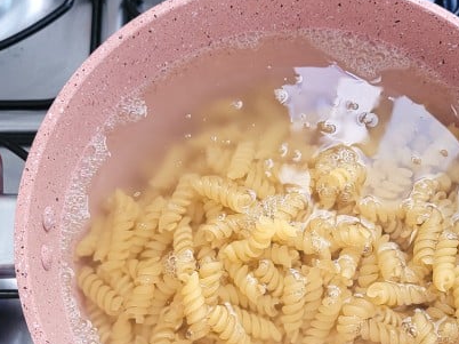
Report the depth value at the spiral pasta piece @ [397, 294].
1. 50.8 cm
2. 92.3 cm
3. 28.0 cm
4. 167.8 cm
1. 50.8 cm
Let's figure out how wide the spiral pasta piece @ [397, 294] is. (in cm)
1.1 cm
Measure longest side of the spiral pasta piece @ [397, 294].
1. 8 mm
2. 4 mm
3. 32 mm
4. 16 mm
3. 32 mm
